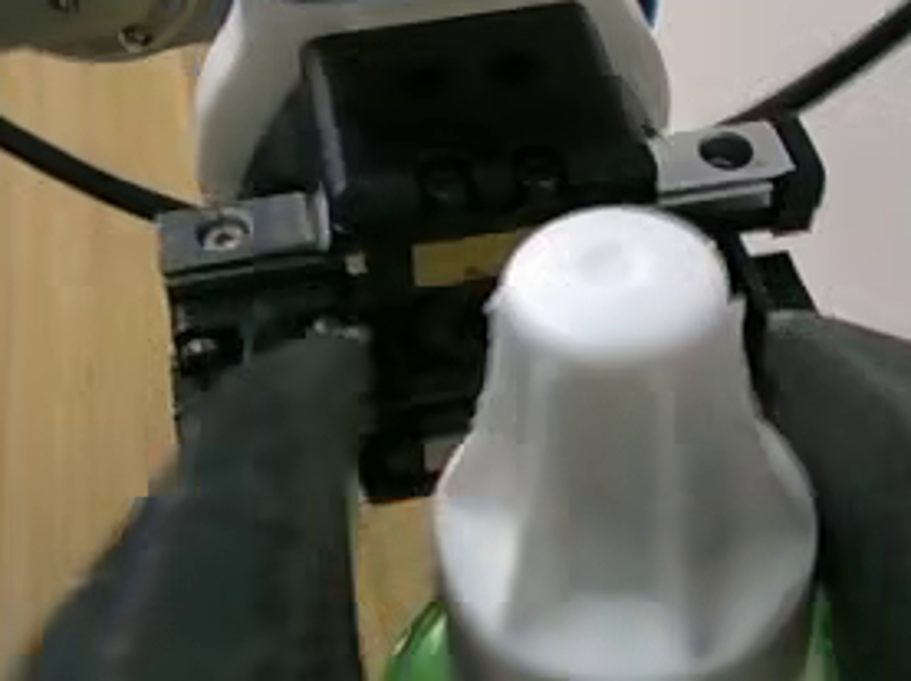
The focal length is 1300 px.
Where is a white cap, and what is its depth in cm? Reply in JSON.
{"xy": [619, 504], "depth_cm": 8.2}
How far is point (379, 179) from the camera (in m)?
0.141
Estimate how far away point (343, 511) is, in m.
0.077
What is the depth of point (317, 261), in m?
0.142
